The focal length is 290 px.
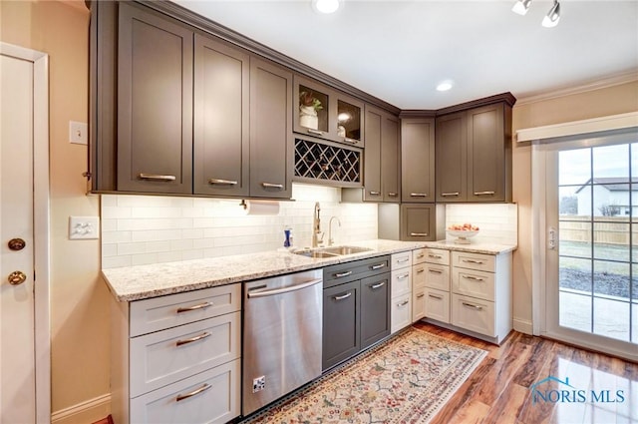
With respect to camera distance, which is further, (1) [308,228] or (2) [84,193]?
(1) [308,228]

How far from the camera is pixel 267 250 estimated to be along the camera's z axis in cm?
254

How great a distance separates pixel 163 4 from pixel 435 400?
297cm

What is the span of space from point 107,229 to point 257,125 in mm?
1171

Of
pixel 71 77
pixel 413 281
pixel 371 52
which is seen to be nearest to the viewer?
pixel 71 77

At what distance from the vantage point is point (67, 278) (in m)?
1.69

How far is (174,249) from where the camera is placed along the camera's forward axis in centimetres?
202

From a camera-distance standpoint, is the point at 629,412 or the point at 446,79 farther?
the point at 446,79

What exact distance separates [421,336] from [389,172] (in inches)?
69.2

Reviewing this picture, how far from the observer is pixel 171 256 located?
79.2 inches

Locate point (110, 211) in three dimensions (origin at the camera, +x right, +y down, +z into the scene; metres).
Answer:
(-1.29, -0.01, 1.79)

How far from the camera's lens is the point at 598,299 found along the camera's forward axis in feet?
8.84

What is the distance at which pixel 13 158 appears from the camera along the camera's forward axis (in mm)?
1543

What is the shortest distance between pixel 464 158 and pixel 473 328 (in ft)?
5.84

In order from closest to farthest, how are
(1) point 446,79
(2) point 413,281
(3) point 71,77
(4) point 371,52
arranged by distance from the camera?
(3) point 71,77 < (4) point 371,52 < (1) point 446,79 < (2) point 413,281

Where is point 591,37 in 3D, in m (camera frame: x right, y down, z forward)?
(1.85, -1.18, 1.95)

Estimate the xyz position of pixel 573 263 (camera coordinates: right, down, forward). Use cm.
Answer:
(251, 51, 284)

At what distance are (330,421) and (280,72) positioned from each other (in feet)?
7.89

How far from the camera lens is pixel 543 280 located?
298 centimetres

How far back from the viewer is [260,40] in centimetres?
201

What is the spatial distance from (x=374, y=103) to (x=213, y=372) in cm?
275

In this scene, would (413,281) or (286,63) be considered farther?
(413,281)

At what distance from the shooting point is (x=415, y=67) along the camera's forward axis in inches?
92.7
